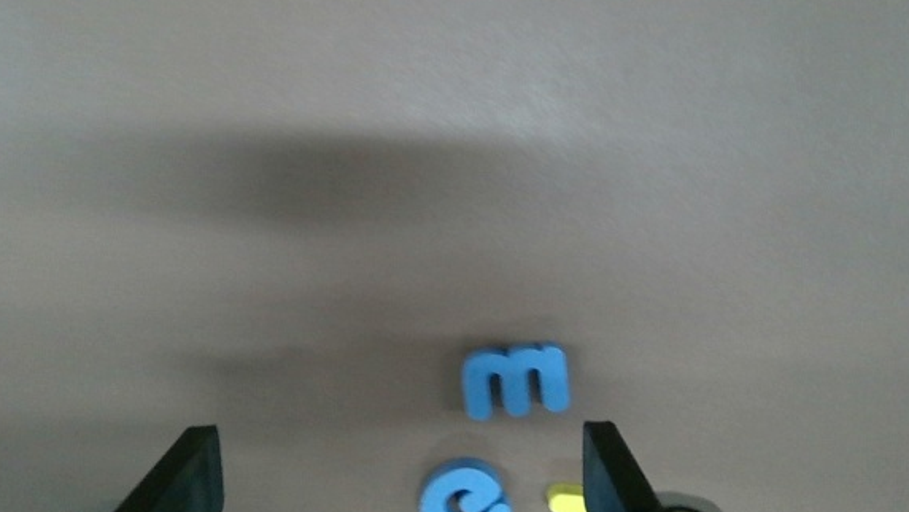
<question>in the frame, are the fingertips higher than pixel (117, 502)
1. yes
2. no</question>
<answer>1</answer>
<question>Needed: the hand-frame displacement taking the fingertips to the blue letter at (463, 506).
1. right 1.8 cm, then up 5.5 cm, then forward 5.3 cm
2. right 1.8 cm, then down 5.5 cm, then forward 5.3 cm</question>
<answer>2</answer>
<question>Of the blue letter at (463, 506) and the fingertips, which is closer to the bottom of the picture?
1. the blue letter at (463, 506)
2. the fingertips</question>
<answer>1</answer>
